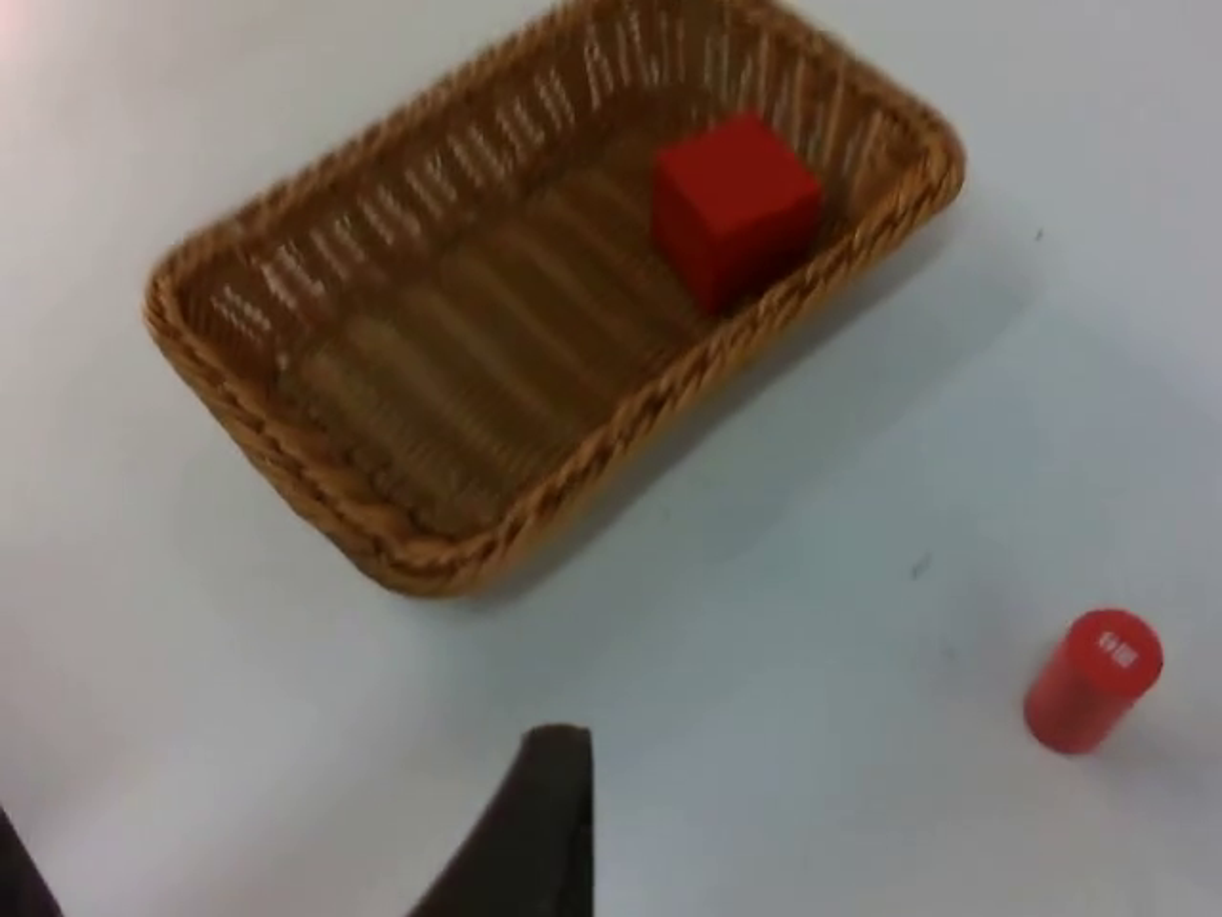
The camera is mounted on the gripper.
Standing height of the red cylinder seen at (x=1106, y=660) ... 0.061m.
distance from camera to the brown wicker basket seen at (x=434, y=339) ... 0.497m.
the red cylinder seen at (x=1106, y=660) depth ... 0.359m.
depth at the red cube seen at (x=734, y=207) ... 0.451m.
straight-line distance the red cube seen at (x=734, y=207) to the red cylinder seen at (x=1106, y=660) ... 0.213m.
